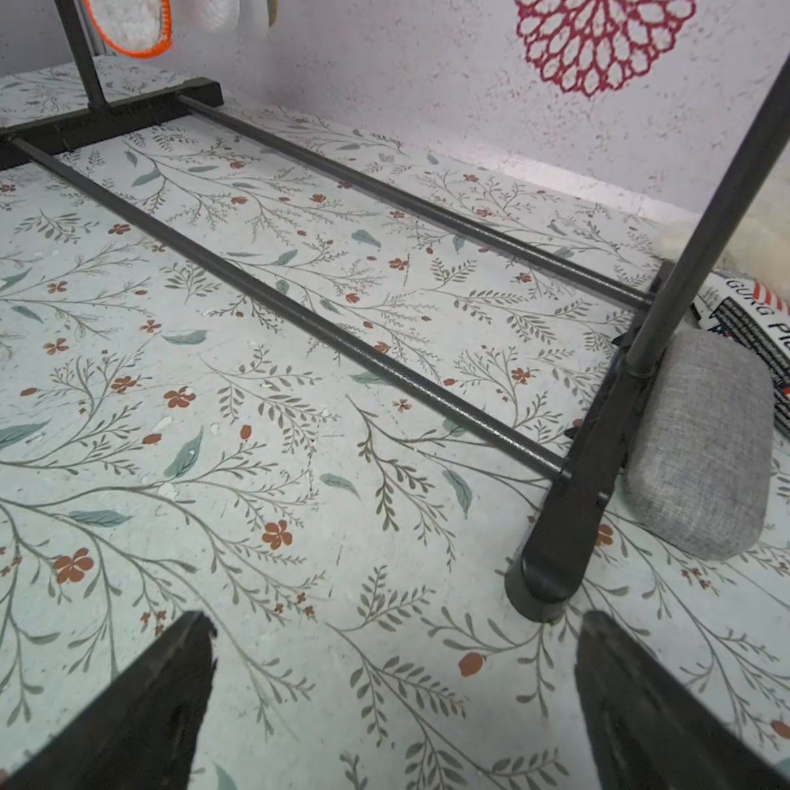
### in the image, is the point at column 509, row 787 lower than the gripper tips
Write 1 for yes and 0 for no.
1.

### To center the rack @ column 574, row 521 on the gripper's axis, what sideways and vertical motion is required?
Move 3.3 inches right and 2.2 inches down.

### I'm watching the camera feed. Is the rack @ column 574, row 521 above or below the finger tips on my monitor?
In the image, the rack @ column 574, row 521 is above the finger tips.

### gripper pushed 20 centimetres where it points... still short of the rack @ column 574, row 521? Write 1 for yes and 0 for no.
0

